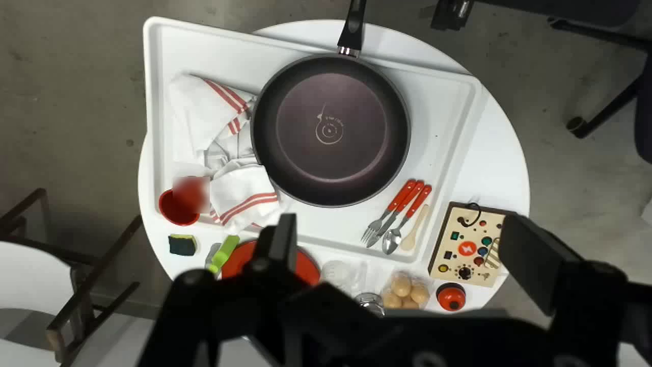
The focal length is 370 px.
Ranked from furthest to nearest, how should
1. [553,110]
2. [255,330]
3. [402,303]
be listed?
[553,110] → [402,303] → [255,330]

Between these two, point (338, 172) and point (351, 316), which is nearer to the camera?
point (351, 316)

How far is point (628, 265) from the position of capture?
1.681 meters

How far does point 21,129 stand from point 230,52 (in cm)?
155.9

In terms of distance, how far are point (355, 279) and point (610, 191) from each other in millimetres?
1276

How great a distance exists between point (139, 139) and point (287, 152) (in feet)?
3.821

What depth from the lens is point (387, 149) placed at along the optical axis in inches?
30.90

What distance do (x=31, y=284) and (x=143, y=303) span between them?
0.707 m

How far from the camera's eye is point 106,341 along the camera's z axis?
183.9 centimetres

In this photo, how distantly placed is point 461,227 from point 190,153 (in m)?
0.618

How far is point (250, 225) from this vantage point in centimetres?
87.5

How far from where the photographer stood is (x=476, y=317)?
98 millimetres

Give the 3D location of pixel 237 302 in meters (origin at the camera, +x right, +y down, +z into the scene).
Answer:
(-0.025, 0.035, 0.109)

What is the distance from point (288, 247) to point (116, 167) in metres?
1.906

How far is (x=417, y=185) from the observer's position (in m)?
0.805

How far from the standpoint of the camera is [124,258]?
2015 mm

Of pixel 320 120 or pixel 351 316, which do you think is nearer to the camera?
pixel 351 316

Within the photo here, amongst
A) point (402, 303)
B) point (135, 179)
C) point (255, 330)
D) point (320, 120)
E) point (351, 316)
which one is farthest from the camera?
point (135, 179)

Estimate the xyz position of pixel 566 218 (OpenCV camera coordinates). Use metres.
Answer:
(1.042, 0.151, 1.611)

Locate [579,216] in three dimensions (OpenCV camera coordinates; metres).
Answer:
(1.094, 0.141, 1.603)

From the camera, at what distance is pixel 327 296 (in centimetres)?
9.3

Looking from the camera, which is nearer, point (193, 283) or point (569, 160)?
point (193, 283)

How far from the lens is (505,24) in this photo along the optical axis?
1.306m
